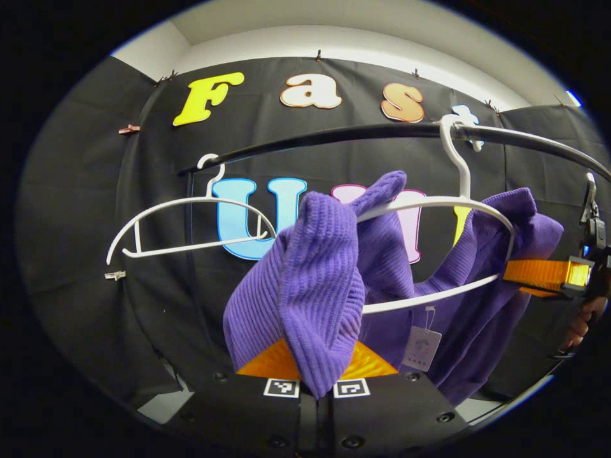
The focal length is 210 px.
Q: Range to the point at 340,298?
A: approx. 9.3 centimetres
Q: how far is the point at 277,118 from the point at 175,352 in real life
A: approx. 135.6 centimetres
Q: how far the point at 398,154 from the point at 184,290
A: approx. 103.7 centimetres
